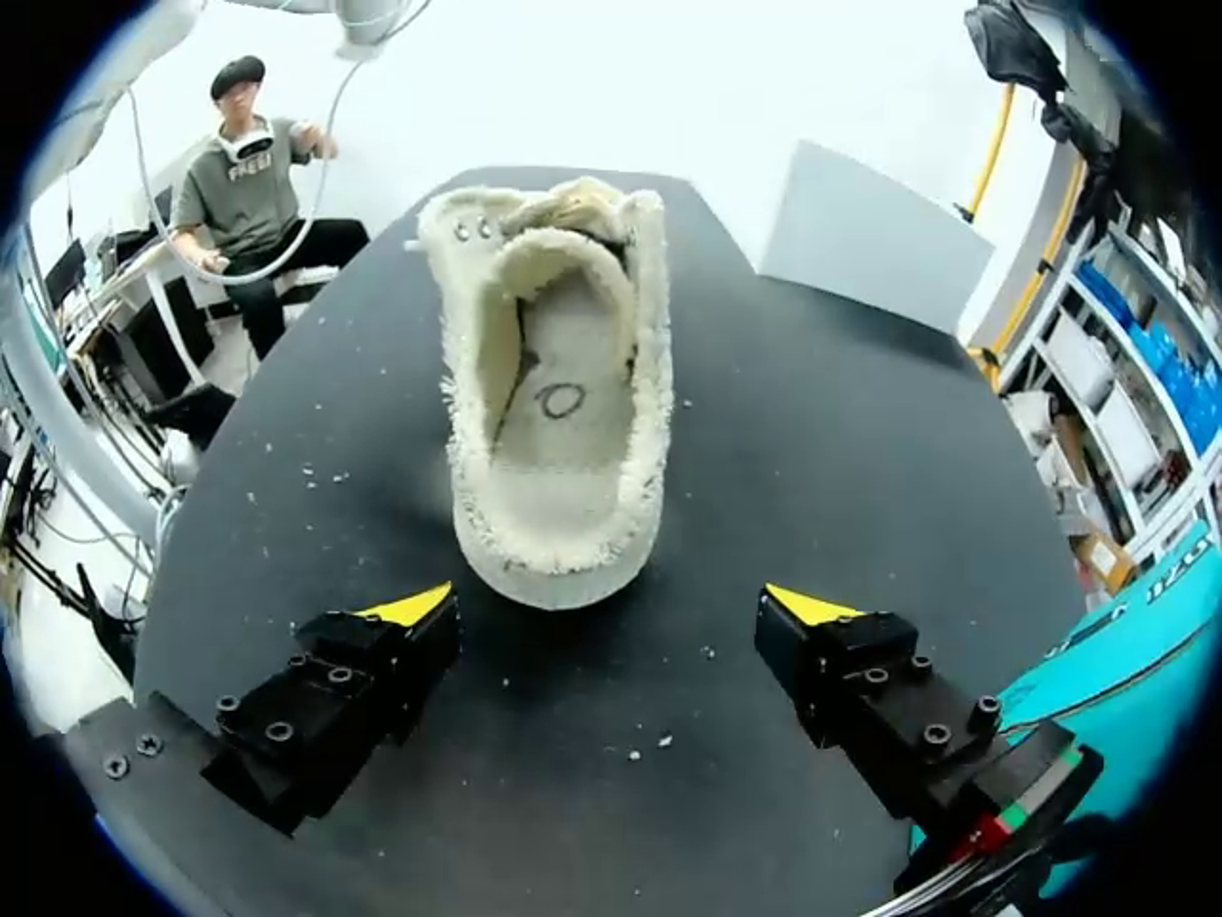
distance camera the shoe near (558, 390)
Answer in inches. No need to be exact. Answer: Depth: 7 inches.
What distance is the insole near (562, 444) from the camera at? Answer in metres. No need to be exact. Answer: I'd estimate 0.17 metres.
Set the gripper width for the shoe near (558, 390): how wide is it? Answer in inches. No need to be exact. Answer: I'd estimate 3 inches.
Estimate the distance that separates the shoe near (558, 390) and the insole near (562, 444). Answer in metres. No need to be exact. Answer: It's about 0.03 metres.
